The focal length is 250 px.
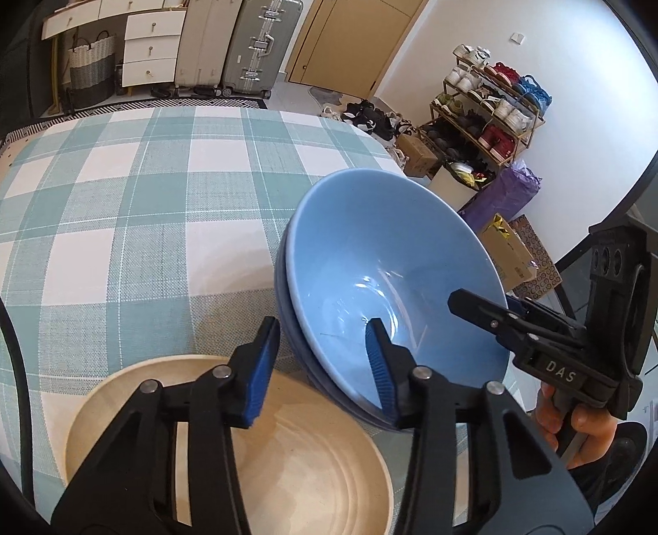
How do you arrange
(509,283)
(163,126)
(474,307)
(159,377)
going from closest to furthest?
(159,377)
(474,307)
(163,126)
(509,283)

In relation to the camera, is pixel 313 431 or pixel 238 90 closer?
pixel 313 431

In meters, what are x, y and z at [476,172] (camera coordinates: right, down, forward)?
(0.990, -0.548, 1.341)

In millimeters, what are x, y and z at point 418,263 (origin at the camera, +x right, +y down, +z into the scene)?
(93, 5, 233)

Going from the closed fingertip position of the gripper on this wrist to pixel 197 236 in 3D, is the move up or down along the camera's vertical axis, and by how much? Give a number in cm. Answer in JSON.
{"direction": "up", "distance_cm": 5.8}

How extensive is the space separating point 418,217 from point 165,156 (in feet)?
1.126

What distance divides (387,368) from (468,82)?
2.127 metres

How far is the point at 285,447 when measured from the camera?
6.13 inches

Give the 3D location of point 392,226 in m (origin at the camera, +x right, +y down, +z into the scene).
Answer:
(0.064, -0.029, 0.225)

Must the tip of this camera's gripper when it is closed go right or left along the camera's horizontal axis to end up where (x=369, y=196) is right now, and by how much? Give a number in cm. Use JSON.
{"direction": "right", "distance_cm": 3.9}

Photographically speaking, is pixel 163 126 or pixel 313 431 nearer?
pixel 313 431

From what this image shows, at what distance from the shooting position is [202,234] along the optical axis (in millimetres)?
254

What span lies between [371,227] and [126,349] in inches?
9.62

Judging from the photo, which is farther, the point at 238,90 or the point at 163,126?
the point at 238,90

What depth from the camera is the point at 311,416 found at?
163 millimetres

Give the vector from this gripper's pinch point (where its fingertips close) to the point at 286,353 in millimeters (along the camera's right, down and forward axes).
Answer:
(-33, 51, 86)

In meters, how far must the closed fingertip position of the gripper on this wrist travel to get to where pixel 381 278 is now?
0.118

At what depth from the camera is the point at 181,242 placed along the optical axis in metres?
0.240

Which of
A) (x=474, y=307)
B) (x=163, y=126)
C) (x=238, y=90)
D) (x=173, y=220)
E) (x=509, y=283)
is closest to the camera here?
(x=474, y=307)

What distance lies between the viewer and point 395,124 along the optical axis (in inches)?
82.14

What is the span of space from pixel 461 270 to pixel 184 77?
6.722 ft

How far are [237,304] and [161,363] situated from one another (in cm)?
10.4

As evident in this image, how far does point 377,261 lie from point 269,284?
109 millimetres

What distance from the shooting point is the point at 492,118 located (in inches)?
54.11

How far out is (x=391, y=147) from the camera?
1.765 metres

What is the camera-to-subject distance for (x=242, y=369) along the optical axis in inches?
3.35

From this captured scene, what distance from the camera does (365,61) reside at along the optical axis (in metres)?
2.175
